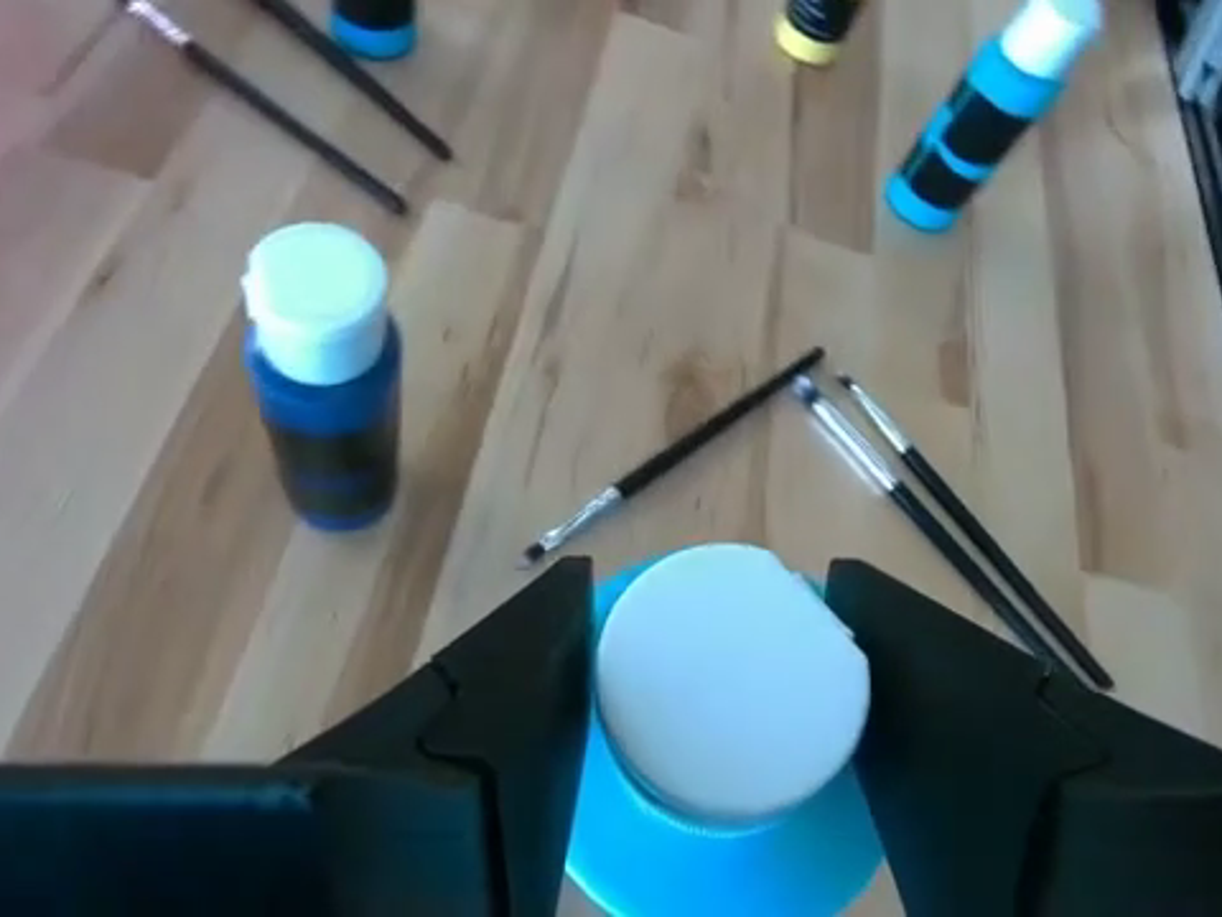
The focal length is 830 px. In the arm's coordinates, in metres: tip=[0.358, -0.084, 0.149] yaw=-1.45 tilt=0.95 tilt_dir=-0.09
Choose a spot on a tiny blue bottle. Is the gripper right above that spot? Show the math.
Tiny blue bottle: at (324, 334)
Going straight down, the gripper lands at: (707, 610)
Error right in the image ≈ -0.062 m
Error up in the image ≈ 0.065 m
Image right, in the arm's axes = (cos(yaw), sin(yaw)) = (cos(-1.45), sin(-1.45)) = (0.121, -0.993)
Image up, in the arm's axes = (-sin(yaw), cos(yaw)) = (0.993, 0.121)
Move = error right × image right + error up × image up = -0.062 × (0.121, -0.993) + 0.065 × (0.993, 0.121) = (0.057, 0.069) m
Target = tip + move = (0.358, -0.084) + (0.057, 0.069) = (0.415, -0.015) m
Distance to move = √(0.057² + 0.069²) = 0.089 m
Lined up (within 0.02 m)? 0.089 ≥ 0.02, so no
